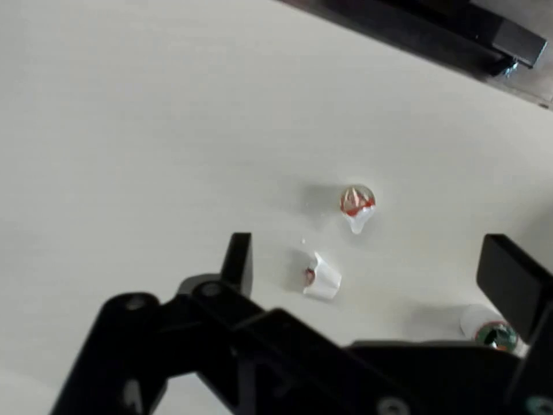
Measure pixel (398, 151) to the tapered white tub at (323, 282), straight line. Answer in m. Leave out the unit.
0.149
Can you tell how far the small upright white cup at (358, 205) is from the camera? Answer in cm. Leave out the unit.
39.0
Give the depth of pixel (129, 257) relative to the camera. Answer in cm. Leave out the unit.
45.2
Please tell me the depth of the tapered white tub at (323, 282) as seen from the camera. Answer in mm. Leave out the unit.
419
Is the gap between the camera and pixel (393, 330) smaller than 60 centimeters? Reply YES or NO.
YES
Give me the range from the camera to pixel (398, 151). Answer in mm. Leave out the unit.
412
